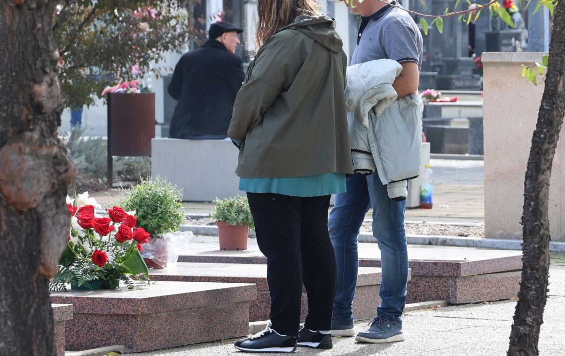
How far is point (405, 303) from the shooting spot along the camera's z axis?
14542mm

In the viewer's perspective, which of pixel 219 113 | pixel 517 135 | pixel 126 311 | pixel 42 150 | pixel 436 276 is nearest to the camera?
pixel 42 150

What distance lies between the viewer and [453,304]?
15.1 metres

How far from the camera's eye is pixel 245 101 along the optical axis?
1149 cm

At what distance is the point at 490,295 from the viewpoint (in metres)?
15.6

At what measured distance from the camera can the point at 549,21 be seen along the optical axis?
98.4 ft

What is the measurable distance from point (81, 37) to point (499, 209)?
906 cm

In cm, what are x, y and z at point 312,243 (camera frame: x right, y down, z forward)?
(14, 30, 1193)

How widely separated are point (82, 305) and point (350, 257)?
150 centimetres

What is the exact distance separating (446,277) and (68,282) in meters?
3.29

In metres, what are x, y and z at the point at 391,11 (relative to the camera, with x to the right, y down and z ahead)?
(0.51, -0.79, 12.38)

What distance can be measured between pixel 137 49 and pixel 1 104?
76.5 feet

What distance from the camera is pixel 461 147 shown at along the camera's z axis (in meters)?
42.2

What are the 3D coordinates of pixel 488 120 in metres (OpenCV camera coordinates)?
(1.66, -0.46, 21.08)

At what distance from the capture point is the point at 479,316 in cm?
1421

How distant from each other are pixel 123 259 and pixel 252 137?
49.1 inches

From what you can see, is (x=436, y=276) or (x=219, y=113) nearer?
(x=436, y=276)

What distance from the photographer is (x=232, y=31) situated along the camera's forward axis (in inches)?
1049

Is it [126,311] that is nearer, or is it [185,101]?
[126,311]

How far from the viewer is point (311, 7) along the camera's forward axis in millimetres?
12009

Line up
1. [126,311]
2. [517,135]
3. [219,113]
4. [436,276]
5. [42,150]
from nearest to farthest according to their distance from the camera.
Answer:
[42,150], [126,311], [436,276], [517,135], [219,113]

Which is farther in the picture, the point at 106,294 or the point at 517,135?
the point at 517,135

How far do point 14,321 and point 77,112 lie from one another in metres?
38.7
